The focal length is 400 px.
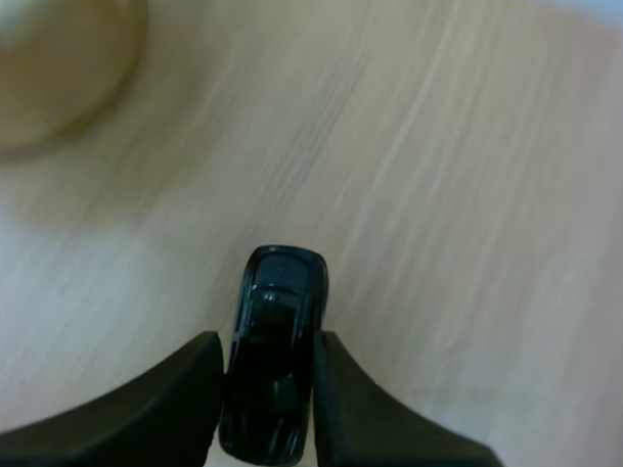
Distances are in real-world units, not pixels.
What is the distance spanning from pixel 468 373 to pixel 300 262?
8.4cm

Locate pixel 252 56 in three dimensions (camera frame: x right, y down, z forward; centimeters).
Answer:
(-2.8, -8.4, 18.9)

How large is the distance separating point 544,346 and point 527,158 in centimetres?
8.2

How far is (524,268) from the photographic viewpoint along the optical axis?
6.46 inches

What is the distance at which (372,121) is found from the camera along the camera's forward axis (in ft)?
0.593

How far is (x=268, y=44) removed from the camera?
0.625 ft

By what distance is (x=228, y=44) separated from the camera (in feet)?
0.624

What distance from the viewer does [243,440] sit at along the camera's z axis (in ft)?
0.393

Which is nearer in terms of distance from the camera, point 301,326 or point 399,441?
point 399,441

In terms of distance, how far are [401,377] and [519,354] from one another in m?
0.048

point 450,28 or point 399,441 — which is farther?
point 450,28

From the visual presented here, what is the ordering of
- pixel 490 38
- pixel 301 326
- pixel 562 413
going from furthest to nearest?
1. pixel 490 38
2. pixel 562 413
3. pixel 301 326

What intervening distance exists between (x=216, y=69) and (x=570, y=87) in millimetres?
167

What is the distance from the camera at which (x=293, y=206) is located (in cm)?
17.0

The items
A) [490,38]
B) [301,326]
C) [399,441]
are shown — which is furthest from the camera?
[490,38]

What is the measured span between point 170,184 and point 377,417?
0.451 ft

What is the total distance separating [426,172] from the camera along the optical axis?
0.175 meters

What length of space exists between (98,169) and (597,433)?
22.9 centimetres

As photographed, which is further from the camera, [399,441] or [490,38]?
[490,38]

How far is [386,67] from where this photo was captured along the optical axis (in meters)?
0.188

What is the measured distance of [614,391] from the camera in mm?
152

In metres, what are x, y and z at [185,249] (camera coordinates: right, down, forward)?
(-0.052, 0.007, 0.164)

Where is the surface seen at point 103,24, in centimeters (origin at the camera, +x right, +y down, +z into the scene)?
(-7.4, -7.5, 14.2)
